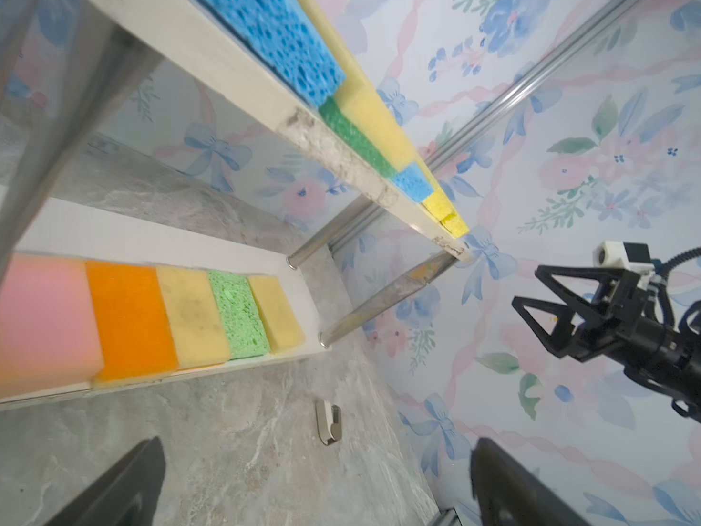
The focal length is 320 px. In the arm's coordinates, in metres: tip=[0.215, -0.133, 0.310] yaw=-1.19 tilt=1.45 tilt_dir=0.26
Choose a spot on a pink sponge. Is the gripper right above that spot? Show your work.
Pink sponge: at (39, 349)
Where the gripper would land: below the picture
Offset right in the picture ≈ -0.082 m
Offset up in the picture ≈ 0.108 m
Picture right, in the arm's axes = (cos(yaw), sin(yaw)) = (cos(-1.19), sin(-1.19)) = (0.372, -0.928)
Picture up, in the arm's axes = (-sin(yaw), cos(yaw)) = (0.928, 0.372)
Move = offset right × picture right + offset up × picture up = -0.082 × (0.372, -0.928) + 0.108 × (0.928, 0.372) = (0.070, 0.116) m
Target = tip + move = (0.215, -0.133) + (0.070, 0.116) = (0.285, -0.017) m
Distance to move = √(0.070² + 0.116²) = 0.135 m
Lined up (within 0.02 m)? 0.135 ≥ 0.02, so no
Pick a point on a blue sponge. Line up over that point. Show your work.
Blue sponge: at (255, 5)
Where the gripper would land: below the picture
Offset right in the picture ≈ -0.082 m
Offset up in the picture ≈ 0.066 m
Picture right, in the arm's axes = (cos(yaw), sin(yaw)) = (cos(-1.19), sin(-1.19)) = (0.372, -0.928)
Picture up, in the arm's axes = (-sin(yaw), cos(yaw)) = (0.928, 0.372)
Move = offset right × picture right + offset up × picture up = -0.082 × (0.372, -0.928) + 0.066 × (0.928, 0.372) = (0.031, 0.101) m
Target = tip + move = (0.215, -0.133) + (0.031, 0.101) = (0.246, -0.032) m
Distance to move = √(0.031² + 0.101²) = 0.106 m
Lined up before moving (within 0.02 m)? 0.106 ≥ 0.02, so no
